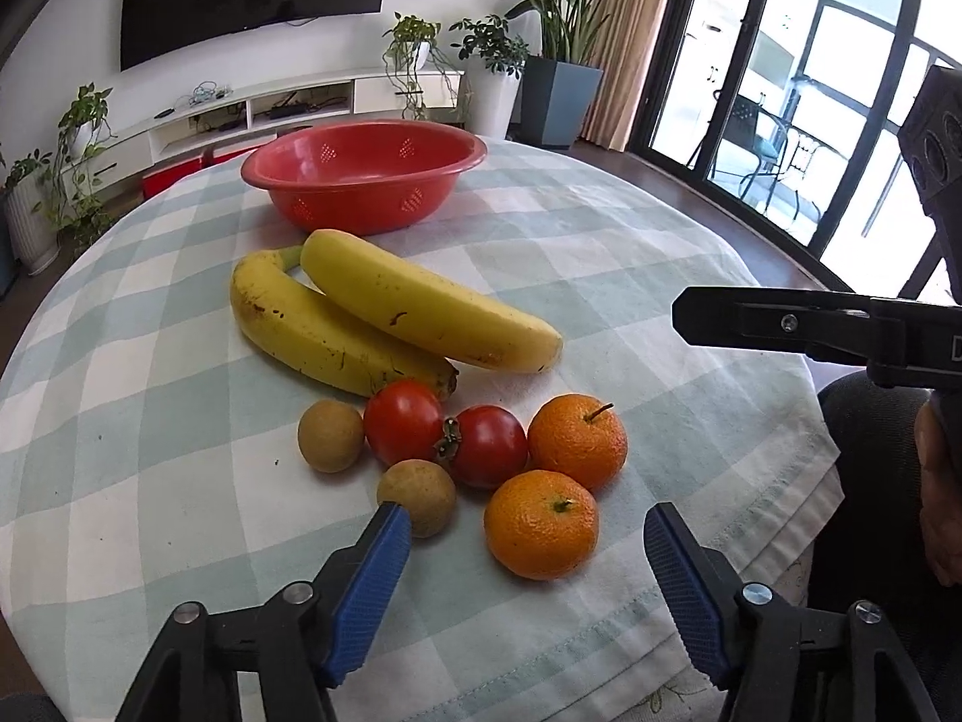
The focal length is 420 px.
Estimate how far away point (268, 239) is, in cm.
25.9
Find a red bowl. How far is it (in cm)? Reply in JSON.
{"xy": [331, 187], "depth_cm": 20.6}
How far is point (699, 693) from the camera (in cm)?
11.5
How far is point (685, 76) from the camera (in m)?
2.016
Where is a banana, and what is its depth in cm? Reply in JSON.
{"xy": [398, 297], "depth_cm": 14.8}
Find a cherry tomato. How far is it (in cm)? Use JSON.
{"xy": [402, 418], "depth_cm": 14.6}
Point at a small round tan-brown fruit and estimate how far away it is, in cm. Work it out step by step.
Position in the image: (417, 486)
Edges: (389, 467), (448, 520)
Size in the image = √((448 - 389)² + (520 - 467)²) = 79 px
Real size ≈ 2.7 cm
Depth = focal length · real size / size in the image = 420 · 2.7 / 79 = 14.4 cm
